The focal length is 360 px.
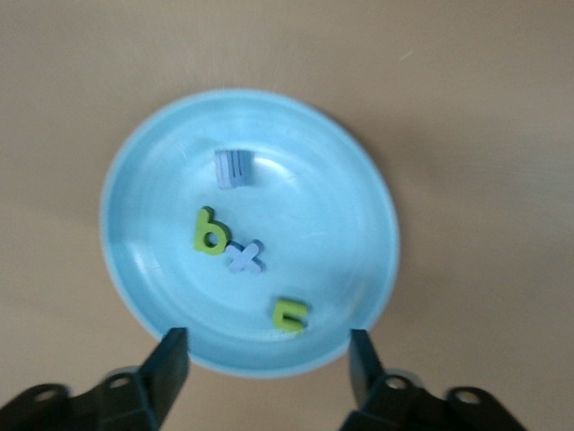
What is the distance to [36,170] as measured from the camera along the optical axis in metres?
0.269

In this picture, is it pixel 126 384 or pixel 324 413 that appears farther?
pixel 324 413

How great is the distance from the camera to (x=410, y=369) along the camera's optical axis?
0.272m

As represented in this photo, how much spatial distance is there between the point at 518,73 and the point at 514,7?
0.035 meters

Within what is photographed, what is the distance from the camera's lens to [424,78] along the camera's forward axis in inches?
8.50

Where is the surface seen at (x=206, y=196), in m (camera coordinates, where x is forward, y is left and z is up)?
(0.251, 0.055, 0.013)

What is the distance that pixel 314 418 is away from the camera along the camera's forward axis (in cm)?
29.7

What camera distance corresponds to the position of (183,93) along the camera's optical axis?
0.238 meters

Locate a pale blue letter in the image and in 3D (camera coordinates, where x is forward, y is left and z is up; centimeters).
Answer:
(233,167), at (23.6, 3.4, 3.1)

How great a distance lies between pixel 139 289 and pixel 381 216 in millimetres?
180

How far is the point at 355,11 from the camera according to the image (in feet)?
0.693

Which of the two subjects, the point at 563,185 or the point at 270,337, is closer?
the point at 563,185

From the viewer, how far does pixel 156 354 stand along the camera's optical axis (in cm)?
13.0

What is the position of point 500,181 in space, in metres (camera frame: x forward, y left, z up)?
(0.226, -0.135, 0.021)

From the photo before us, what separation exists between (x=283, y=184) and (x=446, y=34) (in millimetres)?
131

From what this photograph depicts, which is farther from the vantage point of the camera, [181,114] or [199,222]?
[199,222]

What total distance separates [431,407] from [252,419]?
9.61 inches

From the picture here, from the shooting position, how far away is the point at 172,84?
0.779ft

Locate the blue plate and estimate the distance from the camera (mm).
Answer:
(139, 300), 262 mm
